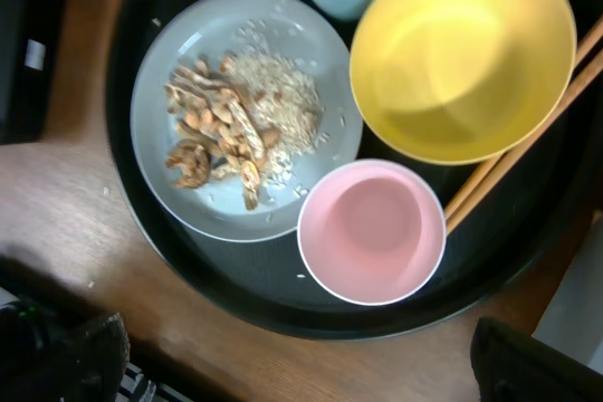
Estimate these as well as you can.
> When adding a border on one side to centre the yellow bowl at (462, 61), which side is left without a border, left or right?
Left.
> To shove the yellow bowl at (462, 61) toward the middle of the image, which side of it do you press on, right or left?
Right.
